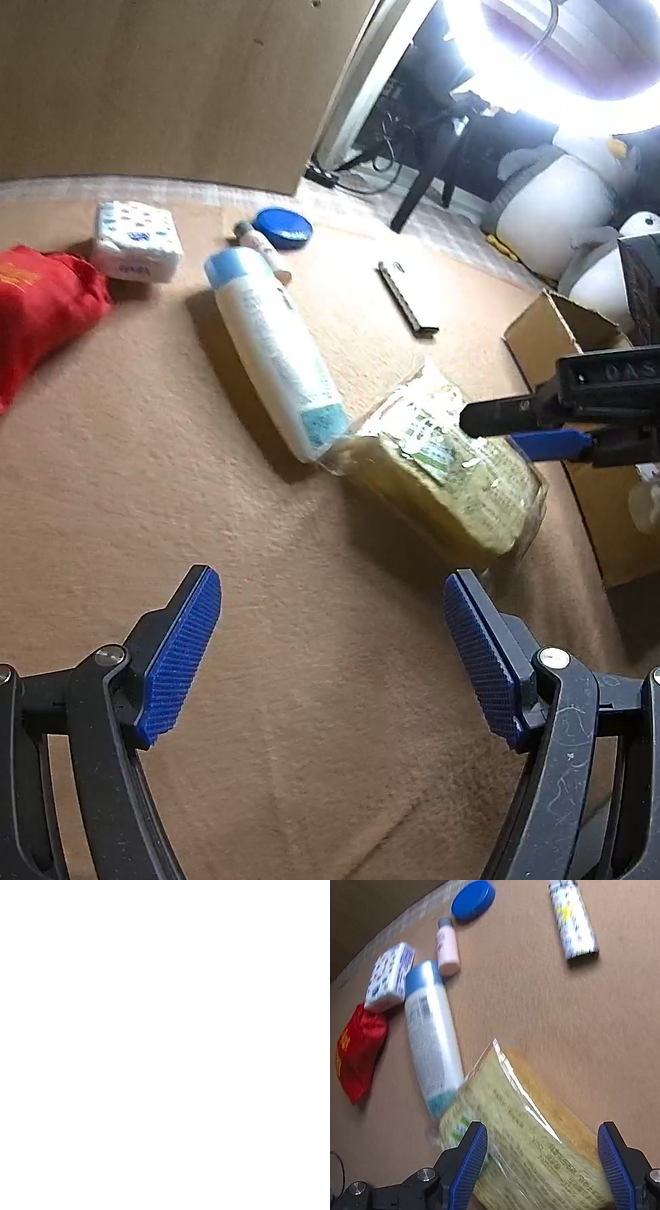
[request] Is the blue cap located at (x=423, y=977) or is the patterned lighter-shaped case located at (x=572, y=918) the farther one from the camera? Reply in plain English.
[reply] I think the blue cap.
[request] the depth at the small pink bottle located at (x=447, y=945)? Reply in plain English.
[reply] The camera is 8.7 inches from the small pink bottle located at (x=447, y=945).
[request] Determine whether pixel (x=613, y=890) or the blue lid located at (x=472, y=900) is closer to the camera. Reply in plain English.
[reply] Looks like pixel (x=613, y=890).
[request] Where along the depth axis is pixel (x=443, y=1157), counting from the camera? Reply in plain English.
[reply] Close to 3.6 inches.
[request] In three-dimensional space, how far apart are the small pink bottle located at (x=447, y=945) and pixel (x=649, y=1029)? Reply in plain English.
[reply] Around 7.4 inches, point to point.
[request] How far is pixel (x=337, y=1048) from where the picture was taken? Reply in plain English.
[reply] Pixel (x=337, y=1048) sits about 11.5 inches away.
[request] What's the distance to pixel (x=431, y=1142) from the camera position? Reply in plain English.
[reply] The camera is 8.5 inches from pixel (x=431, y=1142).
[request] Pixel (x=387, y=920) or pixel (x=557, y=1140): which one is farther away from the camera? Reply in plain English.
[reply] Pixel (x=387, y=920), it's more distant.
